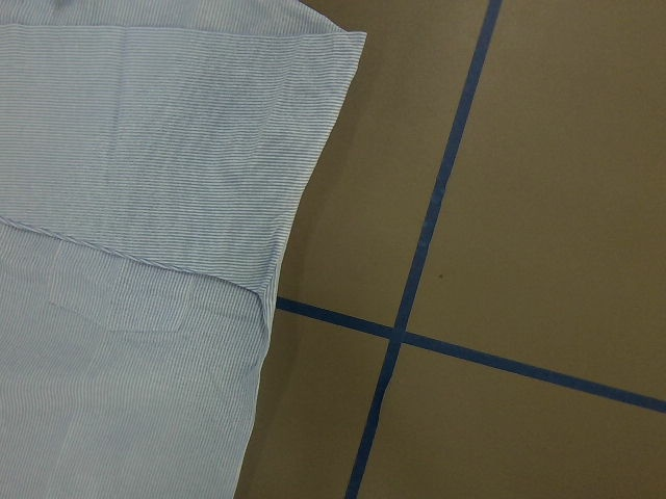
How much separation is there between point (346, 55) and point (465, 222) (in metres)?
0.167

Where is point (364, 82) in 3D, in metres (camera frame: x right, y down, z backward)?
(0.025, -0.135, -0.394)

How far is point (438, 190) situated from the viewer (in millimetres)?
395

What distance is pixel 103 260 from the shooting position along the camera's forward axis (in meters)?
0.392

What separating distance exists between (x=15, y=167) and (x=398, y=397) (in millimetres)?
367

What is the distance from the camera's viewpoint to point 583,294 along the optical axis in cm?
39.6

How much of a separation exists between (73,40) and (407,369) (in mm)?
385

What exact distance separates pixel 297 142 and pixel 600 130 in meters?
0.248

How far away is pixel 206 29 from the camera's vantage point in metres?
0.392

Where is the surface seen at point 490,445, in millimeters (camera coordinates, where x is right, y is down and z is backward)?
(130, 164, -399)

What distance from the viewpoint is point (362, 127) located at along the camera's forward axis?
0.395 m

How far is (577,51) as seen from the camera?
0.392 metres

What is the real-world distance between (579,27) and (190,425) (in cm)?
45.8

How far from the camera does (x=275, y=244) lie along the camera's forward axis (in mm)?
387

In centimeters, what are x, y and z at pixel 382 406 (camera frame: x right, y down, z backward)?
(4.0, 13.2, -39.9)

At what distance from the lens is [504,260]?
0.396 metres

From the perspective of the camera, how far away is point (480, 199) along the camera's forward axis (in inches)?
15.55

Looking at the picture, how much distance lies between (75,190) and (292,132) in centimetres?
18.5
